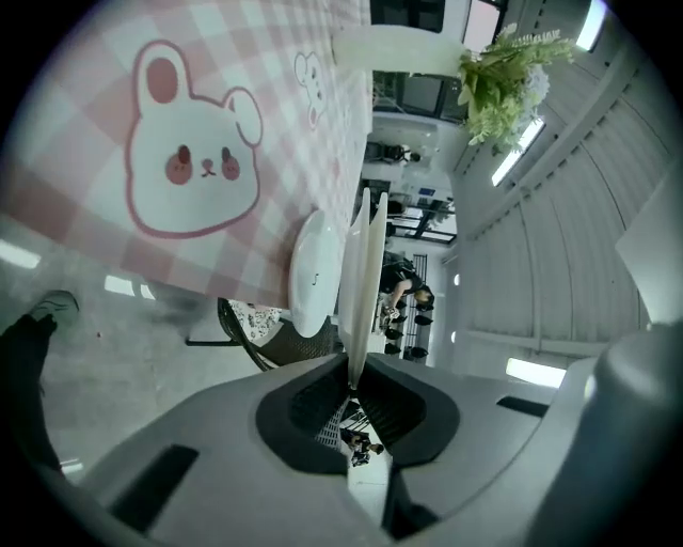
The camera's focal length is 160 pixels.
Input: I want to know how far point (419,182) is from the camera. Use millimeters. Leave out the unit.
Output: 4005
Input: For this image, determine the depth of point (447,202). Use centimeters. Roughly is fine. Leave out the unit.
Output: 451
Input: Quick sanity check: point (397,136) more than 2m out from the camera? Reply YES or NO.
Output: YES
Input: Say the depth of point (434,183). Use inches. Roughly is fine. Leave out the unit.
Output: 153
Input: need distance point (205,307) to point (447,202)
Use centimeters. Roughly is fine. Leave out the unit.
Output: 609
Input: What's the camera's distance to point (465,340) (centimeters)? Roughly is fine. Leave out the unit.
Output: 260
